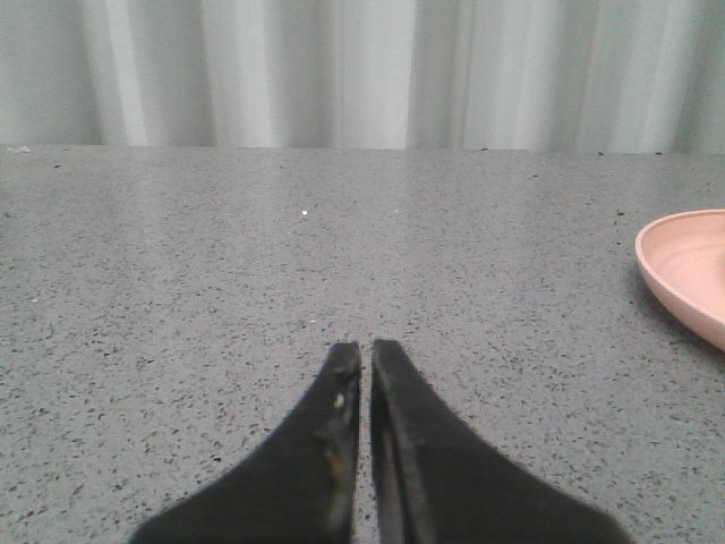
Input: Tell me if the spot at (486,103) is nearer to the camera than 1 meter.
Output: Yes
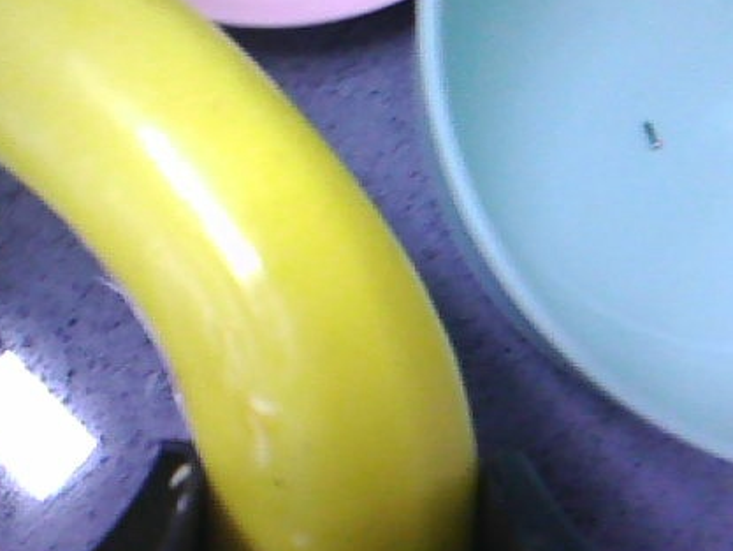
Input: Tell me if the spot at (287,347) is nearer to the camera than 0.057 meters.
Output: No
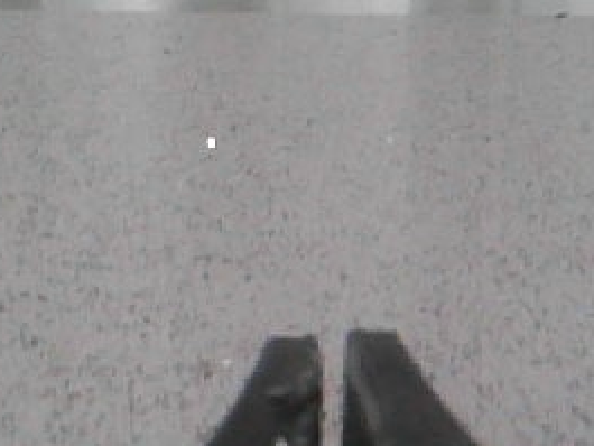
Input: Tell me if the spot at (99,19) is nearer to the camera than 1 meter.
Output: Yes
